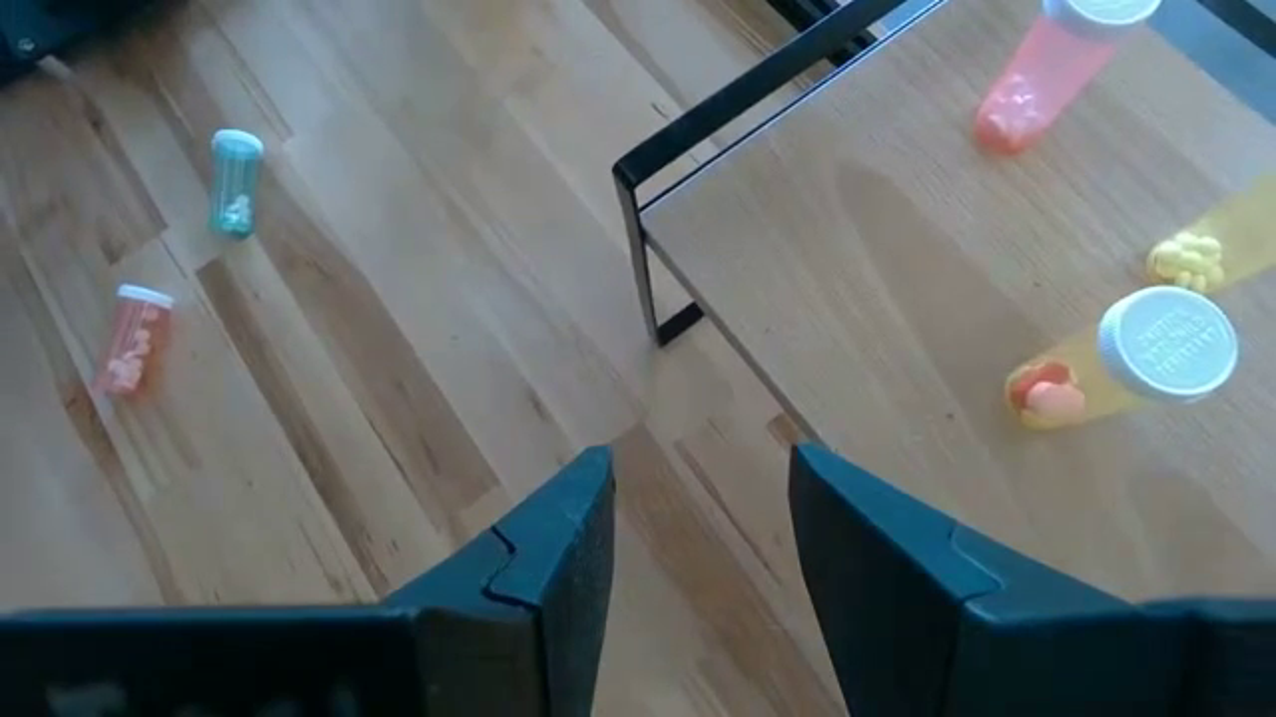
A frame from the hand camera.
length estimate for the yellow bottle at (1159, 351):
6.1 cm
